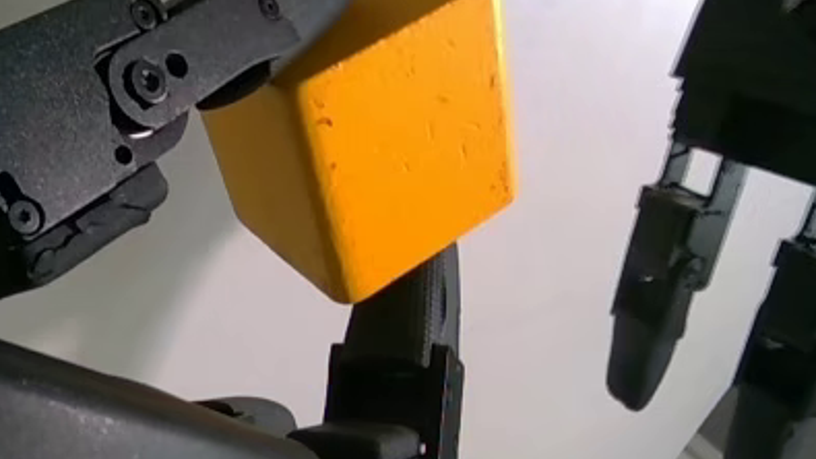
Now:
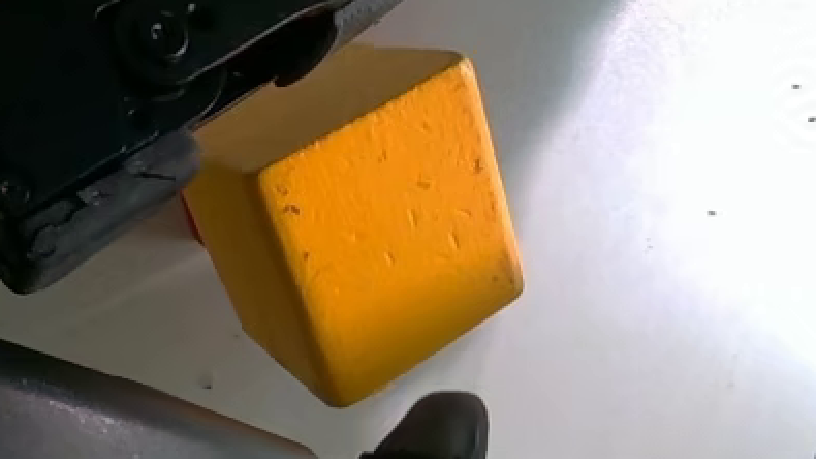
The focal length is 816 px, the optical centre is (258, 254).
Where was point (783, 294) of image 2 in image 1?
out of view
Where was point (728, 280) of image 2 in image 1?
out of view
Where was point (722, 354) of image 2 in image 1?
out of view
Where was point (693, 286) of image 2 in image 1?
out of view
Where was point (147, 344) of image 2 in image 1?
out of view
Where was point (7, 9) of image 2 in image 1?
on the gripper
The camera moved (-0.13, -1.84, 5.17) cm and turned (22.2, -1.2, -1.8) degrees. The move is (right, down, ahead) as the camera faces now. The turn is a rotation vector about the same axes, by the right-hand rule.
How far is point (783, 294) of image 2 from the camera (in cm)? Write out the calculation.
Same point in image 1: out of view, so can't triangulate
Estimated depth ≈ 33.3 cm
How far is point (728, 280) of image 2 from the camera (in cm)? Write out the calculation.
Same point in image 1: out of view, so can't triangulate
Estimated depth ≈ 31.9 cm
